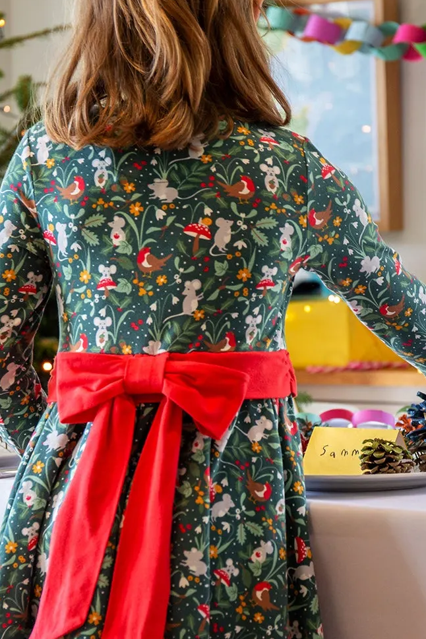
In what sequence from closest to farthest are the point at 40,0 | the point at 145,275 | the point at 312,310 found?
1. the point at 145,275
2. the point at 312,310
3. the point at 40,0

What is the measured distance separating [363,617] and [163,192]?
0.41 metres

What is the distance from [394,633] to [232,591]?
164mm

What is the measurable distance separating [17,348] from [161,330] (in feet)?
0.63

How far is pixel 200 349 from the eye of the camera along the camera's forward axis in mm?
1267

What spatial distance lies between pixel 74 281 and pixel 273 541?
0.28m

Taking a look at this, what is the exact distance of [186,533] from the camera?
1.23 meters

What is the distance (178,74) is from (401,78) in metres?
2.58

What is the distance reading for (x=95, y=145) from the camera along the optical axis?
4.18 feet

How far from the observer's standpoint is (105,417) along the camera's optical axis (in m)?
1.26

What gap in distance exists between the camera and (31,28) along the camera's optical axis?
4.54 m

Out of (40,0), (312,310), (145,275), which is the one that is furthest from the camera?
(40,0)

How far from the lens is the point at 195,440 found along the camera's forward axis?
1260 mm

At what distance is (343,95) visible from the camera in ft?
12.5

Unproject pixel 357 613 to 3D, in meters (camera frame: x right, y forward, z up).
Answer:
(0.13, 1.33, -0.26)

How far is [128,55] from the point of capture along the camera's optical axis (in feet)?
4.17

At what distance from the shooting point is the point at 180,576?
122 cm

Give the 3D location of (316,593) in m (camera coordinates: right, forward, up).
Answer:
(0.09, 1.32, -0.24)

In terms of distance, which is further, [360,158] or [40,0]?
[40,0]

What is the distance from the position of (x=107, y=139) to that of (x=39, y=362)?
6.41 feet

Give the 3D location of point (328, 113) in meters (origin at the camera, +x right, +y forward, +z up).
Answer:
(0.29, 3.85, 0.52)

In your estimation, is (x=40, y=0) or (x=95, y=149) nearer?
(x=95, y=149)
